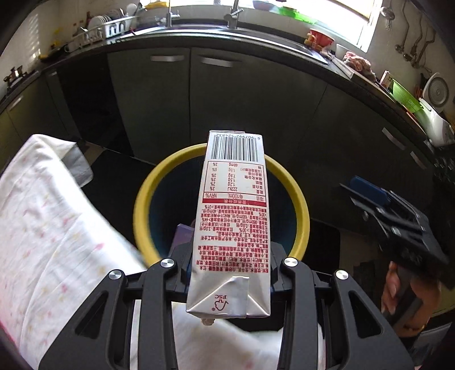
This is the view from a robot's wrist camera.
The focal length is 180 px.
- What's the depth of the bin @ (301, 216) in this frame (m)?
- 0.22 m or so.
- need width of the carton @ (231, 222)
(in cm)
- That'd be about 4 cm.
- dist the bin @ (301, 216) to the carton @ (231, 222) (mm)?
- Estimated: 177 mm.
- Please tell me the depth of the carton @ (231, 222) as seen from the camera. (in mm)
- About 82 mm.
